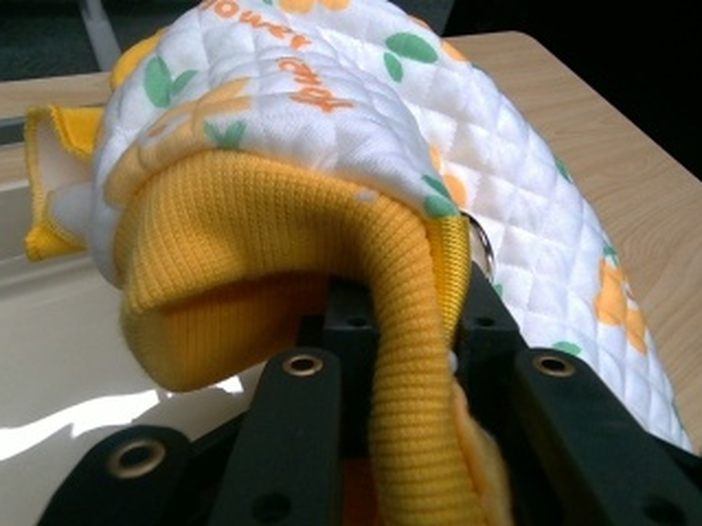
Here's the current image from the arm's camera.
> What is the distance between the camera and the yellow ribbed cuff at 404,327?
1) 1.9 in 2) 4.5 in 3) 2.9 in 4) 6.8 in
3
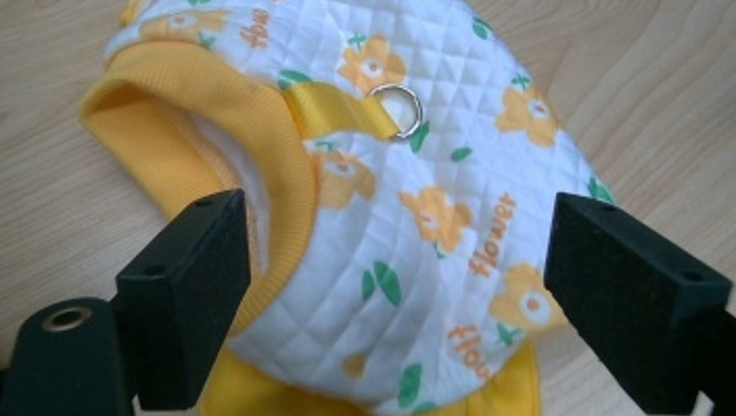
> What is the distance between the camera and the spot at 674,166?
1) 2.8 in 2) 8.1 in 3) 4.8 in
2
